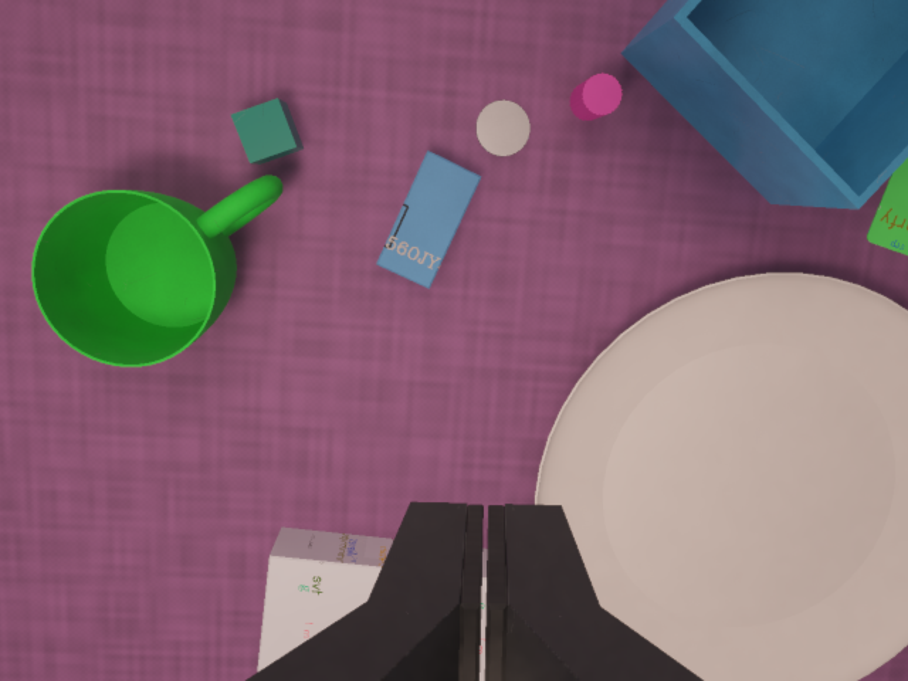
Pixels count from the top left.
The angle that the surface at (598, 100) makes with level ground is 0 degrees.
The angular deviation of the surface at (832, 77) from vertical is 90 degrees.
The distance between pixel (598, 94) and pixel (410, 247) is 4.2 in.
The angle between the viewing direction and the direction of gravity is 11 degrees.
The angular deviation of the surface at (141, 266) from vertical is 90 degrees.
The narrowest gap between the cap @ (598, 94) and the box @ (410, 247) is 2.1 in.
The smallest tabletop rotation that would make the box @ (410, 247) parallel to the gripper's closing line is 66 degrees.
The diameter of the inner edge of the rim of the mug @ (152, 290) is 2.7 in.
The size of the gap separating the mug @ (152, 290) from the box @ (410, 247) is 2.0 in.
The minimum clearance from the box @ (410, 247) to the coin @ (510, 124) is 0.5 in.
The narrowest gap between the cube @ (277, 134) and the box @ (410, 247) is 2.0 in.
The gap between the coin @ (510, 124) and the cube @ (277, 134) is 3.2 in.
